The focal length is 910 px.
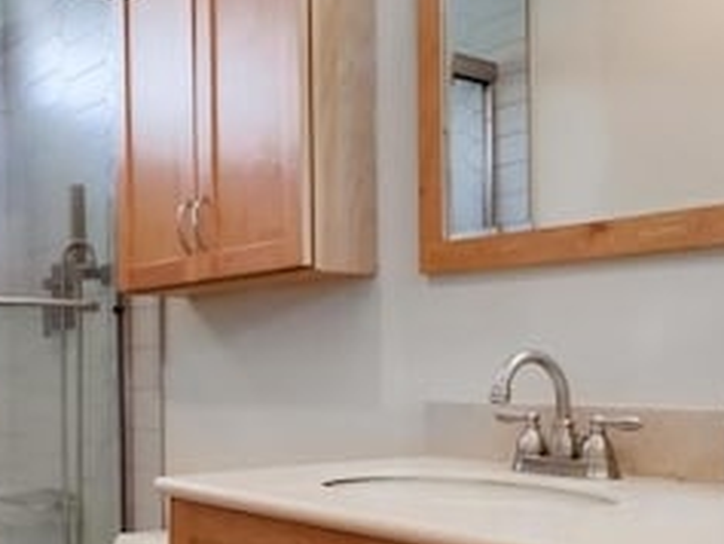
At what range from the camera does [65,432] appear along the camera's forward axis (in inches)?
96.9

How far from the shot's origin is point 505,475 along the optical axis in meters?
1.46

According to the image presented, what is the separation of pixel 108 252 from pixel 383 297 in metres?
1.04

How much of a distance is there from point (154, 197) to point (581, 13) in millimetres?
939

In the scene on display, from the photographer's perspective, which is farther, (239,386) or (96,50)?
(96,50)

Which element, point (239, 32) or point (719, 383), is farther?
point (239, 32)

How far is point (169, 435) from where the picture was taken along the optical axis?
7.54ft

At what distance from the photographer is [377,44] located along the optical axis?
72.5 inches

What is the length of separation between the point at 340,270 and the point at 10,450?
4.15 ft

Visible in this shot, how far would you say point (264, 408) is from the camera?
202 centimetres

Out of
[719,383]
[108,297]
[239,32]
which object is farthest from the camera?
[108,297]

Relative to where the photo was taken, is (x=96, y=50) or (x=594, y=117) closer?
(x=594, y=117)

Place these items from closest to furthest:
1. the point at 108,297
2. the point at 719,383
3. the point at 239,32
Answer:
1. the point at 719,383
2. the point at 239,32
3. the point at 108,297

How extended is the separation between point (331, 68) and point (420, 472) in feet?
2.49

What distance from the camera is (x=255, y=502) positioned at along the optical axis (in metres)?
1.19

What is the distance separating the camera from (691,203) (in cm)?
141

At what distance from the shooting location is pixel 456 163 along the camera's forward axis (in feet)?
5.56

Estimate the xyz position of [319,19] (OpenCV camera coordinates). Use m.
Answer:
(-0.09, -0.45, 1.76)

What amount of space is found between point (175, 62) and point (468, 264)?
32.1 inches

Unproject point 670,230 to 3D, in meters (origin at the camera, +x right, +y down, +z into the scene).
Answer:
(0.42, -0.05, 1.41)

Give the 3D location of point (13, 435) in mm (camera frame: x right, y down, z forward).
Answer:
(-989, 459, 2433)

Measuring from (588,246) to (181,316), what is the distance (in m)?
1.12

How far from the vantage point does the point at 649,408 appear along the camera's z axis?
1.41m
